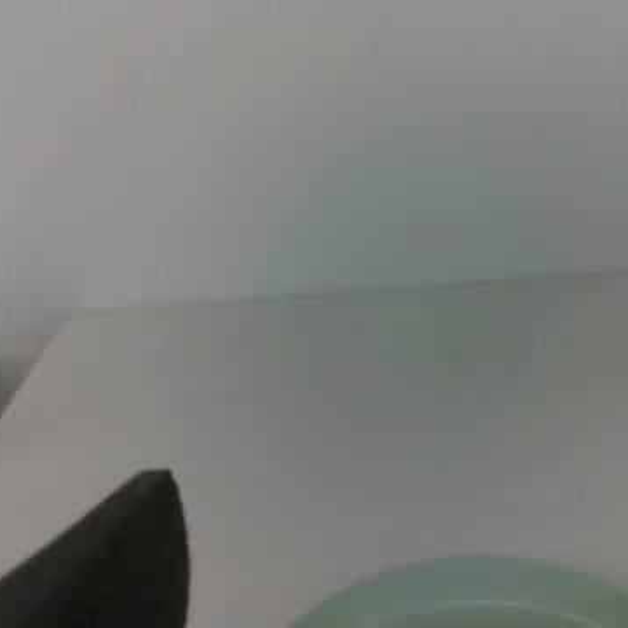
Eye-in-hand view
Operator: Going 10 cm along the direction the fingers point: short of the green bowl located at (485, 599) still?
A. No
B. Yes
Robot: B.
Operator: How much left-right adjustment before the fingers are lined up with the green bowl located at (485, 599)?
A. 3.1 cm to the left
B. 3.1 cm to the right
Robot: B.
